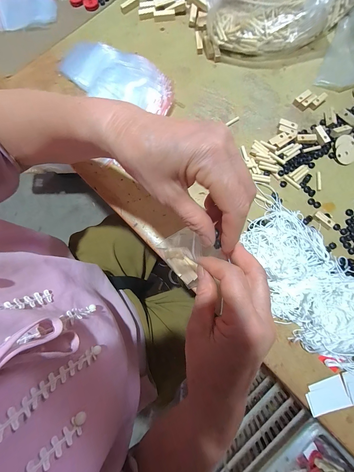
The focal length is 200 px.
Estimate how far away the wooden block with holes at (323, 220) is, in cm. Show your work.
Edge pixels: (315, 213), (333, 226)
True size ≈ 3.5 cm
Size in pixels = √((333 - 315)² + (226 - 213)²) = 22 px
Depth = focal length · true size / size in pixels = 200 · 3.5 / 22 = 31.8 cm
